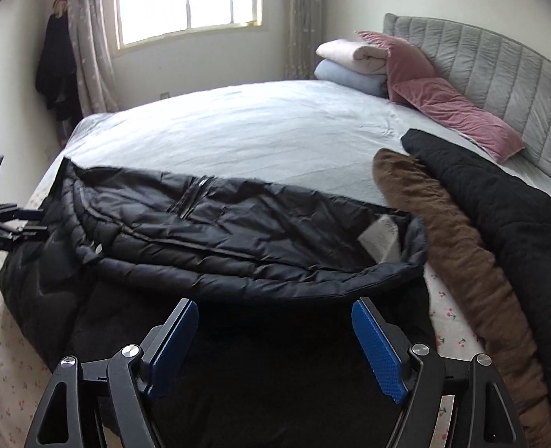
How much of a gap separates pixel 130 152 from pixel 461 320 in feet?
2.576

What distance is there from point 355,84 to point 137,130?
1169 mm

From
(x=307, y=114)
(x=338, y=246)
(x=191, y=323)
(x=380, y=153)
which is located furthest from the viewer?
(x=307, y=114)

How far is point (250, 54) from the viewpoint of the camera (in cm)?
192.1

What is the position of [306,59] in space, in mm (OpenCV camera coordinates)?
(299, -1645, 1999)

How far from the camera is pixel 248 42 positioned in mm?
1839

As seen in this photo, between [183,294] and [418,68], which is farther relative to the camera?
[418,68]

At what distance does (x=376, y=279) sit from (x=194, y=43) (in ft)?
7.891

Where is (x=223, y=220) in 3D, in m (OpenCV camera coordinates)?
(-0.052, -0.003, 0.240)

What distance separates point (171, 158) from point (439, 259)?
55.0 centimetres

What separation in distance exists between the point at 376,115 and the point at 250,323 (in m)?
0.918

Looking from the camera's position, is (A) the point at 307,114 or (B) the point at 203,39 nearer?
(A) the point at 307,114

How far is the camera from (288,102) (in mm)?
883

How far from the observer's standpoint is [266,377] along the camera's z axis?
0.153m

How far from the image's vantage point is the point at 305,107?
0.839m

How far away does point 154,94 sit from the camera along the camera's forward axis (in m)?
1.806

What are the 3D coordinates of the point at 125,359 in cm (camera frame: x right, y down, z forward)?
(-4.9, 4.3, 5.9)

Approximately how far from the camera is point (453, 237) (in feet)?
0.847

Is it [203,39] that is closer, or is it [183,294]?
[183,294]

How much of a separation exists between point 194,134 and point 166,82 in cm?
174.8

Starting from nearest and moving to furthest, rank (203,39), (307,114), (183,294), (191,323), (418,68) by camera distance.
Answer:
(191,323)
(183,294)
(307,114)
(418,68)
(203,39)

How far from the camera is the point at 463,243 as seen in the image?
24.8 centimetres

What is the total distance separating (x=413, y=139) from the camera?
41.5 cm
